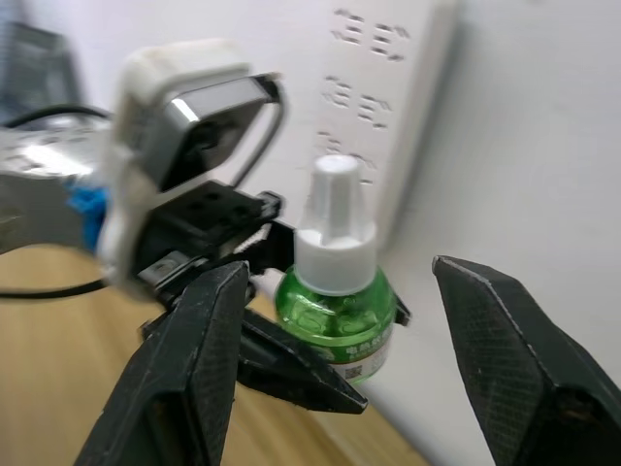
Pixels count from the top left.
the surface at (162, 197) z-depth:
149 mm.
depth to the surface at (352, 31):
233 mm.
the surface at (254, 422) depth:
367 mm.
